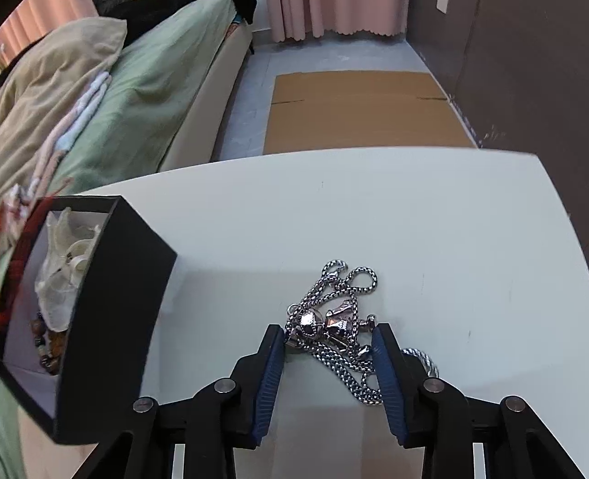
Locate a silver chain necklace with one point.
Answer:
(338, 317)

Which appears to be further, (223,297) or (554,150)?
(554,150)

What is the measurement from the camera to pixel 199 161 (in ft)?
2.046

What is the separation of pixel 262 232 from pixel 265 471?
0.124 meters

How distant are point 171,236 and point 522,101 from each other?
77.9 centimetres

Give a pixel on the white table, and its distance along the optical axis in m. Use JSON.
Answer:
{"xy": [368, 212], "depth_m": 0.152}

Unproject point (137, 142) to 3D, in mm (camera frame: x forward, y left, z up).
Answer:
(381, 253, 158)

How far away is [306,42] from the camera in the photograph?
1.229 m

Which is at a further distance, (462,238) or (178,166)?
(178,166)

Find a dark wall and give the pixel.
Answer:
(572,84)

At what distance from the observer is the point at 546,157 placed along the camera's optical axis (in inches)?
16.58

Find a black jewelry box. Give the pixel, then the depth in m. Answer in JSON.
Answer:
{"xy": [112, 312], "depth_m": 0.107}

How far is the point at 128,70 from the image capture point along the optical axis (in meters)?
0.396

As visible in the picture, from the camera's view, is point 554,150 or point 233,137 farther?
point 233,137

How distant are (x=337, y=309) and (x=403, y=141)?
791 millimetres

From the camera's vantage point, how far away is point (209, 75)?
65.8 centimetres

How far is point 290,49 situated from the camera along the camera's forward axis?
3.964ft

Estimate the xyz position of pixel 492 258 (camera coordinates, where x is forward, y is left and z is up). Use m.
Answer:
(0.125, -0.107, -0.009)

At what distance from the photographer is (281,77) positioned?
1059 mm

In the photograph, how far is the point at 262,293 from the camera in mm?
139

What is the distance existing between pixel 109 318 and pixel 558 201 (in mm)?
279
